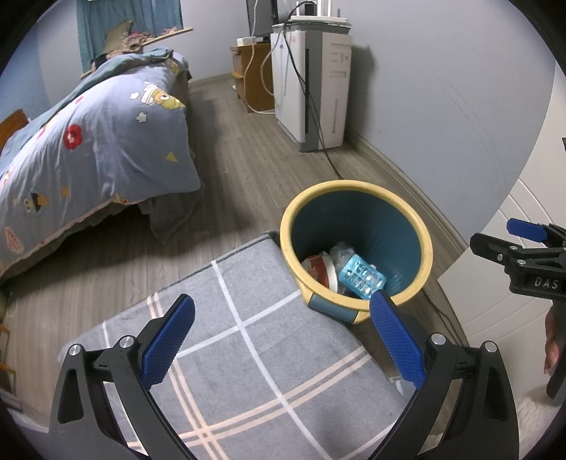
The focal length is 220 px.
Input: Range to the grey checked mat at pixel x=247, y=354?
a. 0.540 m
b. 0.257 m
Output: b
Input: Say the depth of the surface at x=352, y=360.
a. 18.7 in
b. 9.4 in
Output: b
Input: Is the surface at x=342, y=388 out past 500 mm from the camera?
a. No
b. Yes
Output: a
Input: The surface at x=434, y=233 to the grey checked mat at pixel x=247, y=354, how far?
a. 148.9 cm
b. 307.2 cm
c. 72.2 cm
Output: c
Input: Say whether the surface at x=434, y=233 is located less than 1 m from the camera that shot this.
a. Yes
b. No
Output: a
